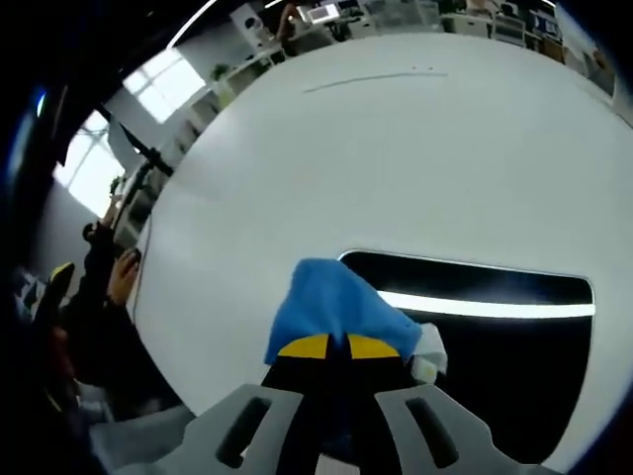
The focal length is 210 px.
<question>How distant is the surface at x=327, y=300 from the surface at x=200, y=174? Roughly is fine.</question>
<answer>42 cm</answer>
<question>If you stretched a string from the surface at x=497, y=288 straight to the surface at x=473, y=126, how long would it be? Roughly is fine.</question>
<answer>19 cm</answer>
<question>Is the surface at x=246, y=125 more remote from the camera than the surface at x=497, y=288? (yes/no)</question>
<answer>yes</answer>
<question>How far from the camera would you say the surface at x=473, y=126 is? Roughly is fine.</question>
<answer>17 cm</answer>
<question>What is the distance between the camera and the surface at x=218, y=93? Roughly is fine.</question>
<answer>266 cm</answer>
